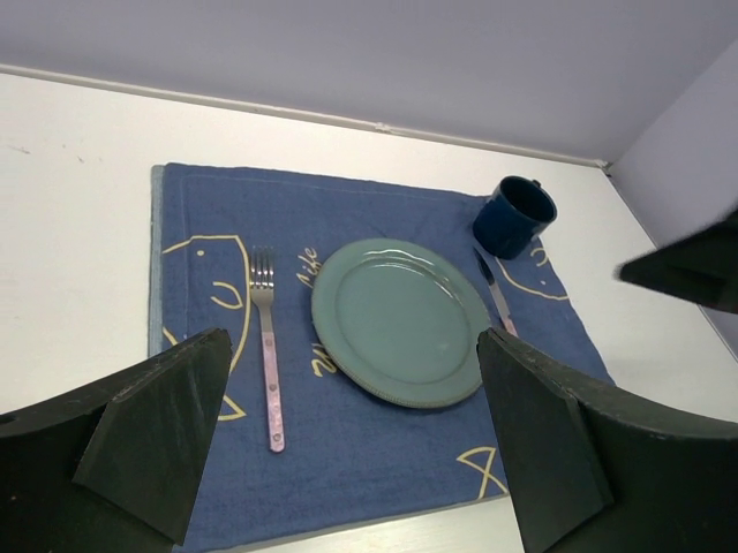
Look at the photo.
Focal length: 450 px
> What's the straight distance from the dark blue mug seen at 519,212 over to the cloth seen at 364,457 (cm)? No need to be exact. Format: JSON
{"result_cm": 36}
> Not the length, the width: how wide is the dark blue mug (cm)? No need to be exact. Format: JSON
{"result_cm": 12}
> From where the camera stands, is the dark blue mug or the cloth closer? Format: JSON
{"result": "cloth"}
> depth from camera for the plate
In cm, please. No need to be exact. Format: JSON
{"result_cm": 51}
